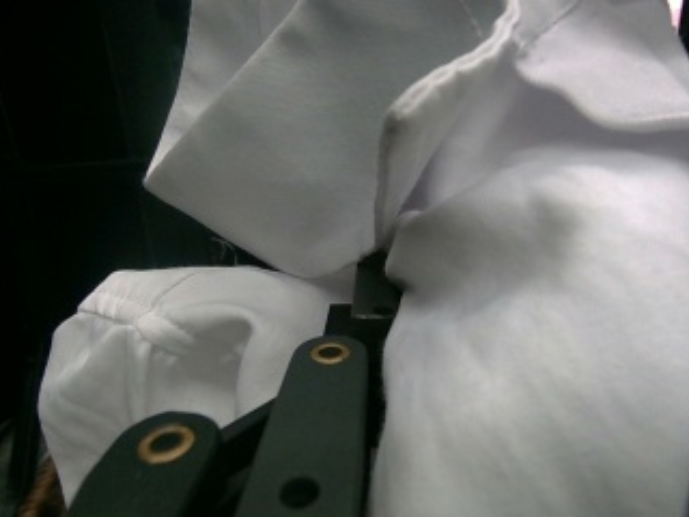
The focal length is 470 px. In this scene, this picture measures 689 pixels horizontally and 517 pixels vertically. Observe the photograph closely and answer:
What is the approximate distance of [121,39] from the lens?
1.115 meters

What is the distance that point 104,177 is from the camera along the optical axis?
1.205 metres

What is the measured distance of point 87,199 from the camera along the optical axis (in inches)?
47.81

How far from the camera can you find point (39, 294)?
1227 millimetres

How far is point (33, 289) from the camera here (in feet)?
3.998

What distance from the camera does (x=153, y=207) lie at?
4.193 feet

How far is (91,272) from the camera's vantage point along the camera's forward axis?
1.270 meters

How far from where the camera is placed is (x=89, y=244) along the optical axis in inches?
49.25

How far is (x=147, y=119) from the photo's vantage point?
119.0 cm
